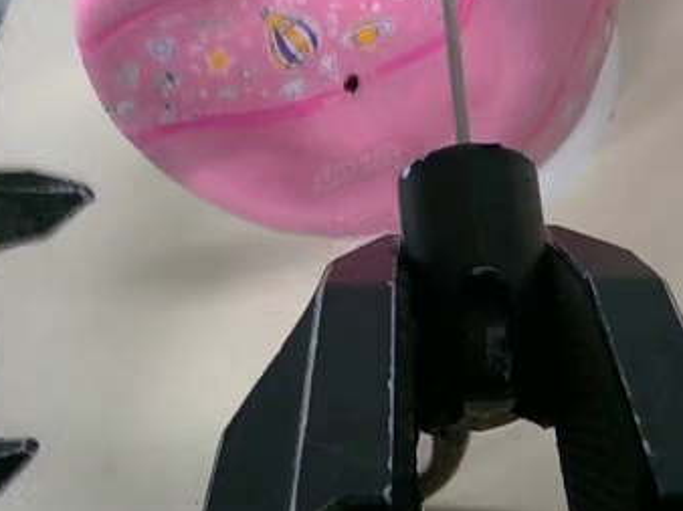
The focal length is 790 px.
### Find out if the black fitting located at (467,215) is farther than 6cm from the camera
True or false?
True

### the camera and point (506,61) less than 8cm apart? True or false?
False

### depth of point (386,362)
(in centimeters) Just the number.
7.1

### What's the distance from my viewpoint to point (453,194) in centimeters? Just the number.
9.1

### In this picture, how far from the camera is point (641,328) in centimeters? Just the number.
7.1

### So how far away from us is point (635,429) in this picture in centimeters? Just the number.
6.3

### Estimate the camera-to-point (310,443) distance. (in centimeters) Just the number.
6.5

